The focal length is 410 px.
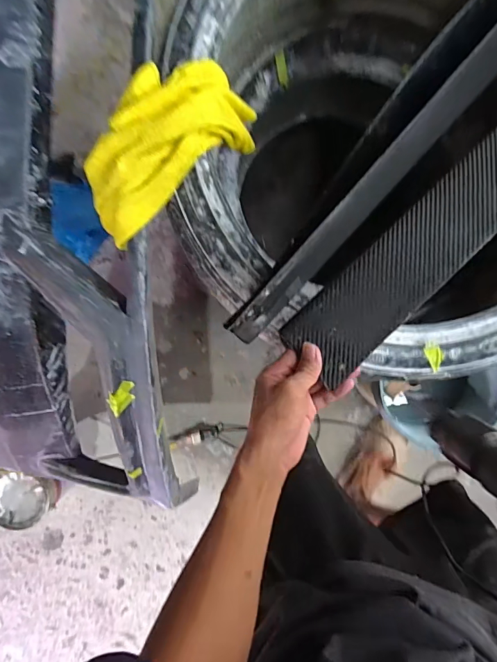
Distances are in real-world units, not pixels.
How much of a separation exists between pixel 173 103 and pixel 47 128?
190 millimetres

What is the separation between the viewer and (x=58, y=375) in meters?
0.611

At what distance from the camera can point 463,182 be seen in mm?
451

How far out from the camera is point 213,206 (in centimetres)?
47.9

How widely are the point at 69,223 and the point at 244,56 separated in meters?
0.669

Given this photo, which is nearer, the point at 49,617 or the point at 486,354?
the point at 486,354

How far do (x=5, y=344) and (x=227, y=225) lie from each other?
325 mm

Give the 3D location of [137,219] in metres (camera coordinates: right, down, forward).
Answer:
(-0.127, -0.127, 0.466)

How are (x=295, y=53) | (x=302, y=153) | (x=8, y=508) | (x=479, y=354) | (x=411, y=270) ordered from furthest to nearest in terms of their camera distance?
(x=302, y=153) → (x=8, y=508) → (x=295, y=53) → (x=479, y=354) → (x=411, y=270)

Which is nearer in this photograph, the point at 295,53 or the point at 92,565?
the point at 295,53

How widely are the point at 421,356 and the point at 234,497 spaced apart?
27.8 cm

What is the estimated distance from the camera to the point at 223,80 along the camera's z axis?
480mm

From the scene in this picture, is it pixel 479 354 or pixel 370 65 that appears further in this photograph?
pixel 370 65

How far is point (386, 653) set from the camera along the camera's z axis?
0.329 m

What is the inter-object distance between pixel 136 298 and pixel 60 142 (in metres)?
0.967

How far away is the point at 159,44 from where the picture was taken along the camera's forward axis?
479mm

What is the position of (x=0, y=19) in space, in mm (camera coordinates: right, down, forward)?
(-270, -340, 445)

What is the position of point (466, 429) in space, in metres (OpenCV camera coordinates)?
(0.166, 0.075, 0.310)

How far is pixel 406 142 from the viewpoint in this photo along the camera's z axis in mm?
414

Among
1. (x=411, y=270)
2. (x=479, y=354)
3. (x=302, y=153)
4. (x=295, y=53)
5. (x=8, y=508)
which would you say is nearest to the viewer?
(x=411, y=270)

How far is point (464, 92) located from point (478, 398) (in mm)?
793

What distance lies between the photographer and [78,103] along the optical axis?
47.77 inches

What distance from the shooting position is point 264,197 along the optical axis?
1113mm
